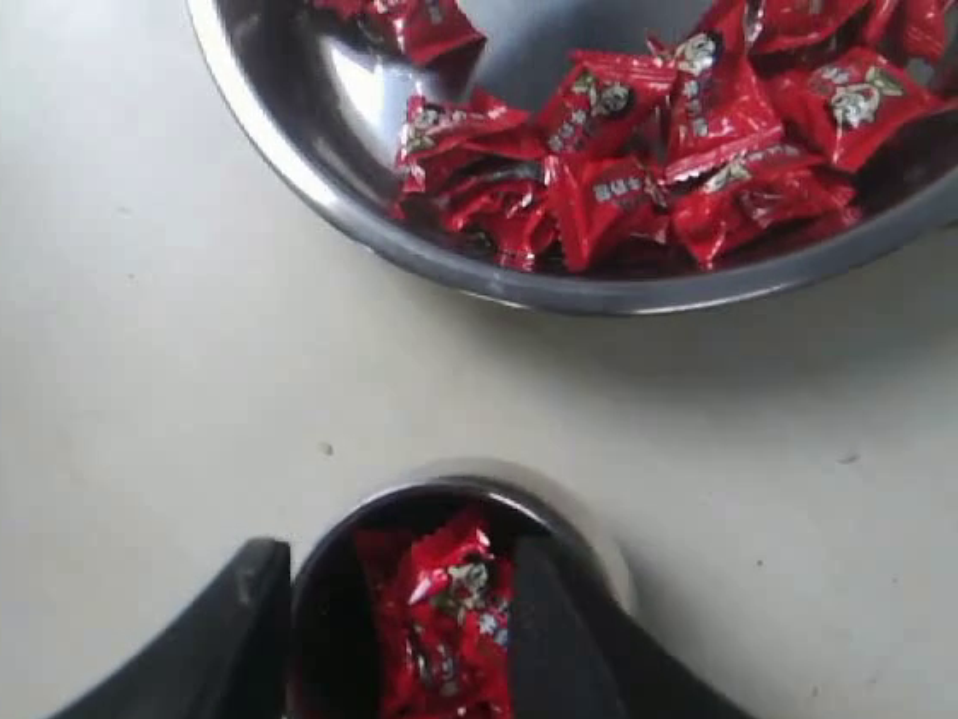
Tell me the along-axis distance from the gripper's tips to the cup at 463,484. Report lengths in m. about 0.040 meters
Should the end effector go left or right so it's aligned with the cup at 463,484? right
